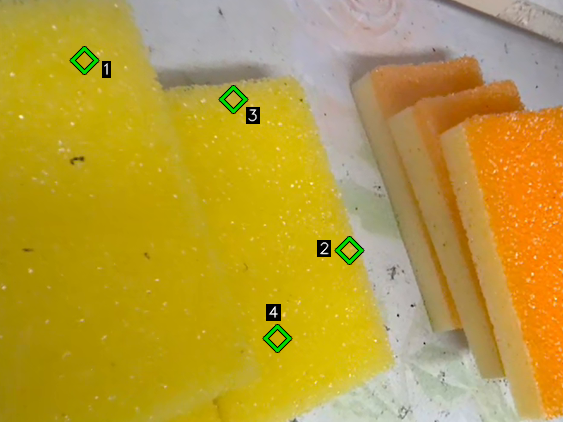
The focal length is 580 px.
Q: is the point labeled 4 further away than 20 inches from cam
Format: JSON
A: {"answer": false}
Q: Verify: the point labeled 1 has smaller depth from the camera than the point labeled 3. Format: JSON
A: {"answer": true}
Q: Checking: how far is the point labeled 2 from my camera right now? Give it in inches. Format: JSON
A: {"answer_in": 8.9}
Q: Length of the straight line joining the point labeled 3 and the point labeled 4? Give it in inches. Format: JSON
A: {"answer_in": 3.2}
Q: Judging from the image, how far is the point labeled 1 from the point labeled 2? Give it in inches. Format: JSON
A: {"answer_in": 4.1}
